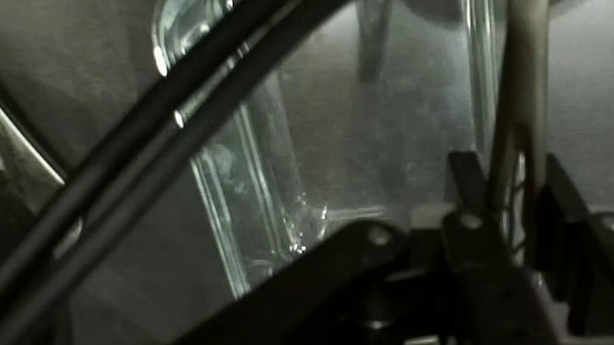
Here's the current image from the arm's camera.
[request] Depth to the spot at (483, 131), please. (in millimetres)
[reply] 290 millimetres
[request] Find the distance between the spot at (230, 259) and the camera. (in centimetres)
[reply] 27.9 centimetres
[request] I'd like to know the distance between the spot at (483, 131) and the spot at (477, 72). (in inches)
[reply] 1.2 inches
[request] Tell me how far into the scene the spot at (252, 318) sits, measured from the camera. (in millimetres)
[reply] 100 millimetres
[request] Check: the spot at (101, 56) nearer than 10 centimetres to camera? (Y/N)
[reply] N
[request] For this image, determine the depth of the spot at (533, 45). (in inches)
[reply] 5.8 inches
